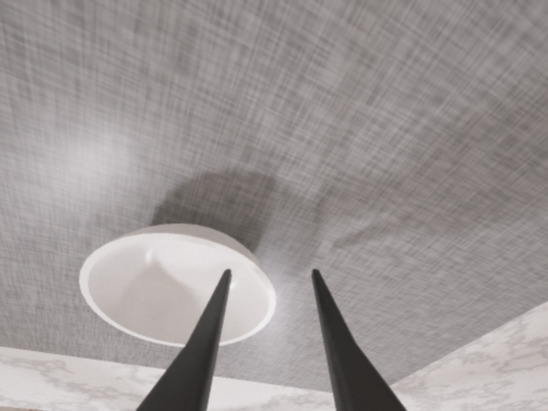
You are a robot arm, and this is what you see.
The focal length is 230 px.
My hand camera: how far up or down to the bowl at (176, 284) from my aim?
1.9 cm down

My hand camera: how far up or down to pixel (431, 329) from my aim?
8.6 cm down

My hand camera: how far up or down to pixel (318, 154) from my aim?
5.7 cm up

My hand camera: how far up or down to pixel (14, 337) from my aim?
8.2 cm down

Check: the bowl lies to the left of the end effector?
Yep

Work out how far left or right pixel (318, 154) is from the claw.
1.9 cm to the right

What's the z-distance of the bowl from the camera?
13.0 cm

